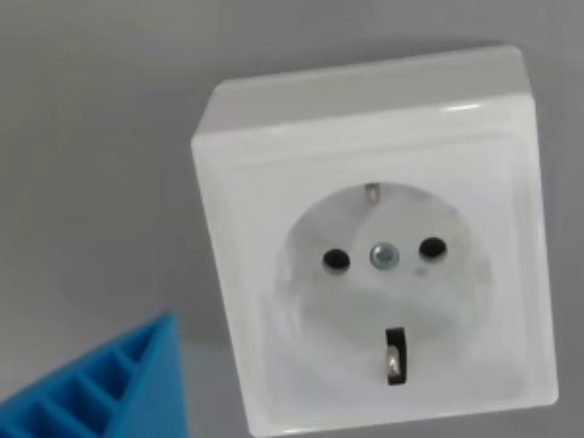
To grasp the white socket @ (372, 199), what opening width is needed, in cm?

Around 5.9 centimetres.

